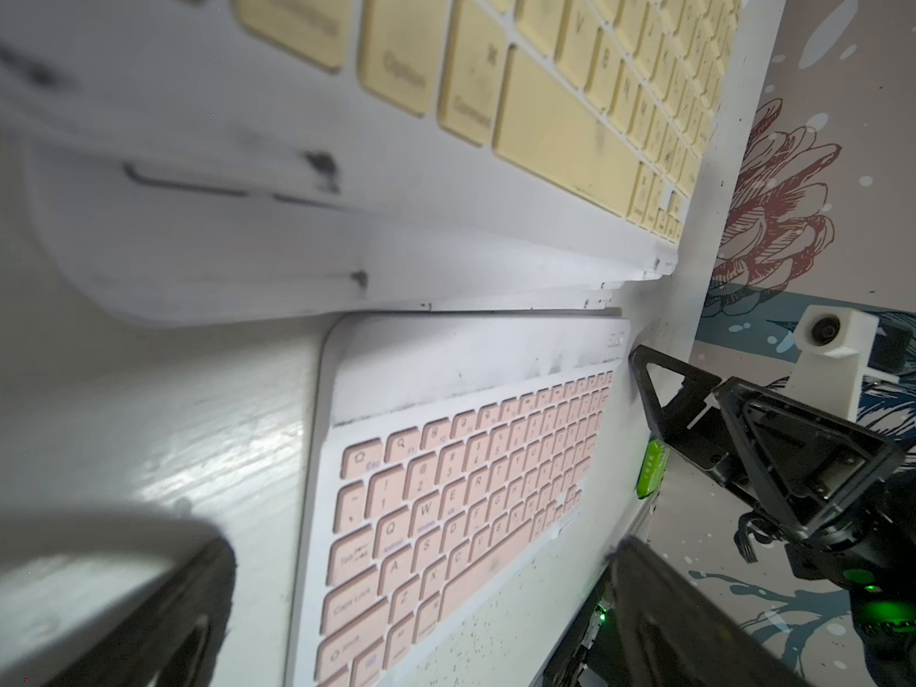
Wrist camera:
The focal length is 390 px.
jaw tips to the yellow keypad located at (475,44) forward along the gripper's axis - 2.2 cm
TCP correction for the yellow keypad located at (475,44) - 1.0 cm right and 10.1 cm up
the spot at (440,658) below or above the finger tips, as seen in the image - below
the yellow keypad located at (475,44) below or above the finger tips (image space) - above
